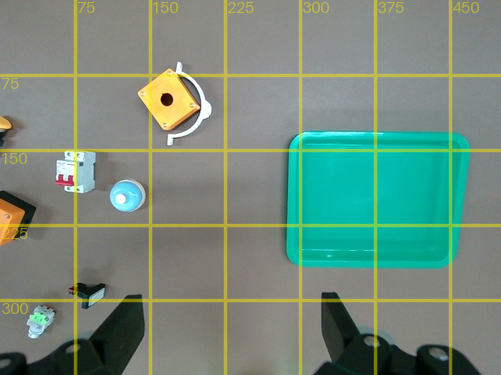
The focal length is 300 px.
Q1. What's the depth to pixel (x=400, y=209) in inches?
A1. The camera is 23.6 in from pixel (x=400, y=209).

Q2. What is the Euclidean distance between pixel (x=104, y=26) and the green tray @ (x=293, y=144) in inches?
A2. I get 16.2 in.

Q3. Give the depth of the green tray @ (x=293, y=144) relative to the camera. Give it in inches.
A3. 22.0 in or so.

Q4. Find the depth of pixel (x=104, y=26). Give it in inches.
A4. About 21.7 in.

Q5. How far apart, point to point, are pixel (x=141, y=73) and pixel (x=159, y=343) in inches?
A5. Approximately 22.5 in.

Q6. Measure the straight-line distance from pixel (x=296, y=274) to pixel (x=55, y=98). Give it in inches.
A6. ~23.3 in

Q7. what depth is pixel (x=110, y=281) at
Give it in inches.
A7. Its depth is about 25.2 in.

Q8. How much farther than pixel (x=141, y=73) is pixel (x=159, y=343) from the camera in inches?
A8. 3.9 in behind.

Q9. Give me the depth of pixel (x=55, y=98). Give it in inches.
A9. Approximately 22.7 in.

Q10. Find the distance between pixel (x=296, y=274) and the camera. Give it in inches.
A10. I'd say 24.8 in.

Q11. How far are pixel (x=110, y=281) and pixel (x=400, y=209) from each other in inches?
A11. About 24.3 in apart.

